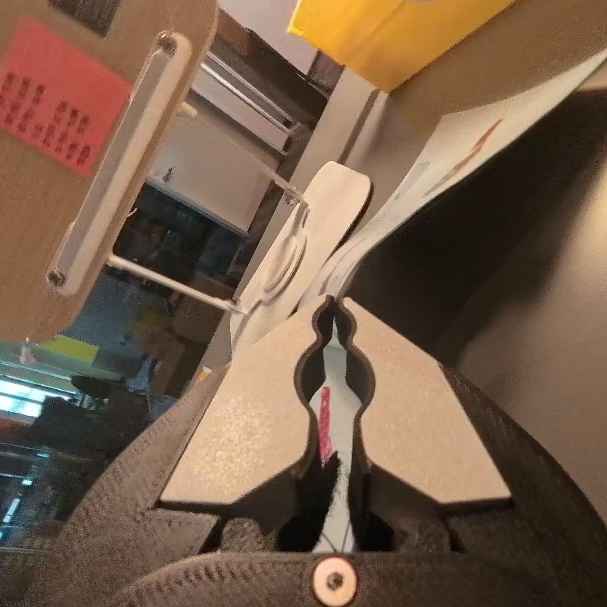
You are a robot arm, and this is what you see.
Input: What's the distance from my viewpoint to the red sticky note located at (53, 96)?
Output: 304 mm.
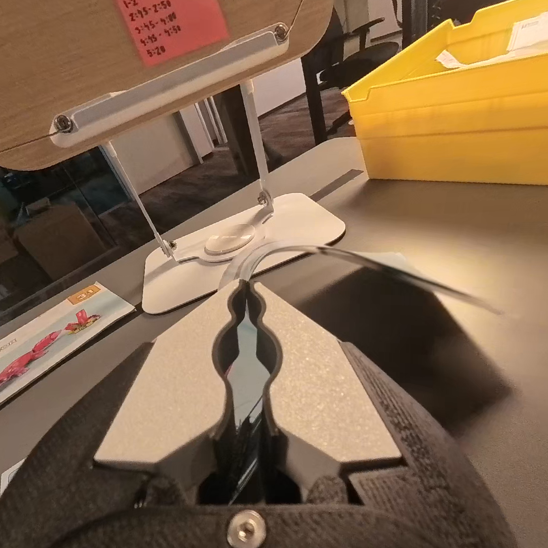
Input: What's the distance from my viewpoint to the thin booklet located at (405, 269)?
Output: 256 mm.
